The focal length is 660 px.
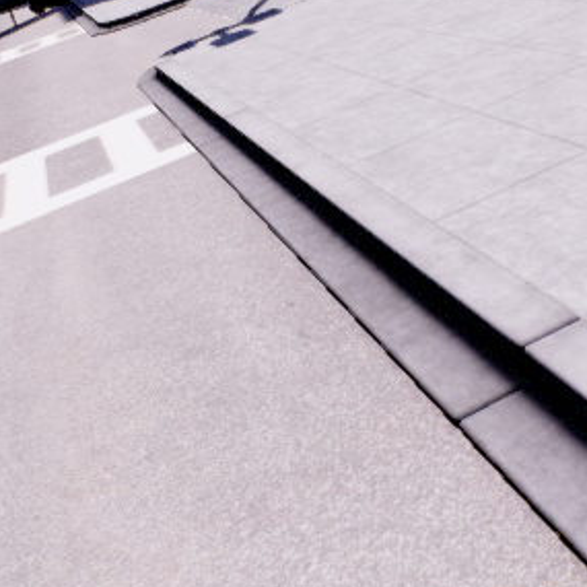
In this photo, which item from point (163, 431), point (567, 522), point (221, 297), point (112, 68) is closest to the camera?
point (567, 522)

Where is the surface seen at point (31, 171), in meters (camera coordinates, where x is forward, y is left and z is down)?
(8.59, 3.59, -1.67)

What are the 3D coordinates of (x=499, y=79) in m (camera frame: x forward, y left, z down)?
(6.04, -1.89, -2.00)

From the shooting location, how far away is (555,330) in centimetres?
331

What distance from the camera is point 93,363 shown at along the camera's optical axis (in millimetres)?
4557

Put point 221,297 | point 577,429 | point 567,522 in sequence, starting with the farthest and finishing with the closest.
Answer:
point 221,297, point 577,429, point 567,522

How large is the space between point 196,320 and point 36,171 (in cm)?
513

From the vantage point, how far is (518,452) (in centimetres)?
310

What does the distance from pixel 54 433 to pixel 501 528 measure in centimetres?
253

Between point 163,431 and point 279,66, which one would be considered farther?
point 279,66

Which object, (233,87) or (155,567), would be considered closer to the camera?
(155,567)

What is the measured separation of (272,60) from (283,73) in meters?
0.80

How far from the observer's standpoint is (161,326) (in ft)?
15.4

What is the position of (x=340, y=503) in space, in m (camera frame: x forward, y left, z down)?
(3.20, -0.19, 0.90)

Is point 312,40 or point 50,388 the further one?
point 312,40

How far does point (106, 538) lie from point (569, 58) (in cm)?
543

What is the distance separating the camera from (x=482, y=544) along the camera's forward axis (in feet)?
9.50

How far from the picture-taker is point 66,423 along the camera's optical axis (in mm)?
4128

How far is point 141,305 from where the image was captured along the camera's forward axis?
16.4ft

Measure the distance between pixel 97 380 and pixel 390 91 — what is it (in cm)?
408

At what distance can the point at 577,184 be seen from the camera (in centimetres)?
428

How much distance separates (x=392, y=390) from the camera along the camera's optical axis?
3.67m

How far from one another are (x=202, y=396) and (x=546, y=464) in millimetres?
1858
